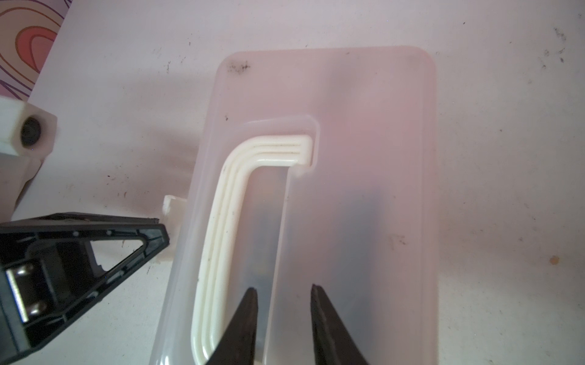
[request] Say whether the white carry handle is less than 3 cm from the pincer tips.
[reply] nope
